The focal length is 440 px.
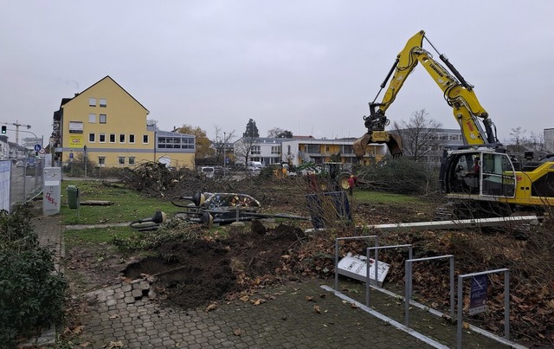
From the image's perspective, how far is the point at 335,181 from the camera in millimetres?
11234

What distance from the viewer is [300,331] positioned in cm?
522

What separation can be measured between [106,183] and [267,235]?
78.0 feet

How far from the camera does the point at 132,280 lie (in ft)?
23.6

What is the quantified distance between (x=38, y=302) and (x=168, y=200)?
1752 cm

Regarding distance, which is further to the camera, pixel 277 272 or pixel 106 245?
pixel 106 245

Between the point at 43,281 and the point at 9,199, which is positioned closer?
the point at 43,281

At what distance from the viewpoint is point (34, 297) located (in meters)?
4.69

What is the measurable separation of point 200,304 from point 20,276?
7.63 feet

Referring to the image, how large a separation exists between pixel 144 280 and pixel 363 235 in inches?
158

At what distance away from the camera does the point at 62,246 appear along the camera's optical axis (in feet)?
32.8

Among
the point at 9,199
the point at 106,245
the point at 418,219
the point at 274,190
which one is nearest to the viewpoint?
the point at 106,245

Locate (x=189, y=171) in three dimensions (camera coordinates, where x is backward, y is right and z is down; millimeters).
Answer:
(-25531, -5084, -150)

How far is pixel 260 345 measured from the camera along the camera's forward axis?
484cm

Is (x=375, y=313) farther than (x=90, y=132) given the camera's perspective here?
No

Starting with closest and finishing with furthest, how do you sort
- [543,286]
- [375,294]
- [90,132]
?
[543,286] < [375,294] < [90,132]

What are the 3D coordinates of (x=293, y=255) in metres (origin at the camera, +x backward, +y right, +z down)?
(-8.33, 0.32, 1.54)

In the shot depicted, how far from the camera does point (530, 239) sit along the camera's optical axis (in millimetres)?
5770

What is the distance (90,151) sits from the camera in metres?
65.8

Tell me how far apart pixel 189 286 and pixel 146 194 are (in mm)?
18278

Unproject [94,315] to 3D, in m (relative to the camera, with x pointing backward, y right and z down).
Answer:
(-5.69, -2.35, 1.82)

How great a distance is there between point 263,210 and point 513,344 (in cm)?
1213

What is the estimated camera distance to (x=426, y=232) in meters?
7.75
